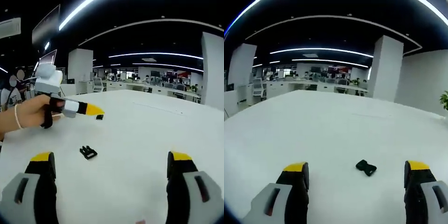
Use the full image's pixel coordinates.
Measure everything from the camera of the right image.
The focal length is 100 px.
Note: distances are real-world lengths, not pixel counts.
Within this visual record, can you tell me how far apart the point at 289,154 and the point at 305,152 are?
0.093 feet

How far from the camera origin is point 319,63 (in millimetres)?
4861

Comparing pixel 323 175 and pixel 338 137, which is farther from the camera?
pixel 338 137

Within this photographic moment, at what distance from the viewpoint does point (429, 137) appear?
220 mm

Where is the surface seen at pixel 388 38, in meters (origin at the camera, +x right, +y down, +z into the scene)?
(1.418, -2.246, 2.024)

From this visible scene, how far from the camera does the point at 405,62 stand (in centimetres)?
257.0

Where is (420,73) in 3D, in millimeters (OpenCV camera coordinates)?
(2353, -1202, 1912)

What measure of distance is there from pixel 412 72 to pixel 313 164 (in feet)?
11.410

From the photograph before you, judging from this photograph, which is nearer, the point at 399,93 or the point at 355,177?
the point at 355,177

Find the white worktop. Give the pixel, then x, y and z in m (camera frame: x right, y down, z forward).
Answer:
(316, 126), at (-0.051, 0.035, 0.245)

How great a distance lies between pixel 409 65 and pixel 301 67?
519.9 centimetres

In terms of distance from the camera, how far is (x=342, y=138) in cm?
20.5

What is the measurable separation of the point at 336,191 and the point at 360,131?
0.566 feet

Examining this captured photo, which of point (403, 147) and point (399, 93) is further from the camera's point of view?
point (399, 93)

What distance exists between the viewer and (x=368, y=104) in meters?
0.552

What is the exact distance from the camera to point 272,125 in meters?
0.216

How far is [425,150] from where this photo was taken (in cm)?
15.8

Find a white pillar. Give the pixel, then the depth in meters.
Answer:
[385,69], 2.343 meters

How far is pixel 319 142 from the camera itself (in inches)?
7.16
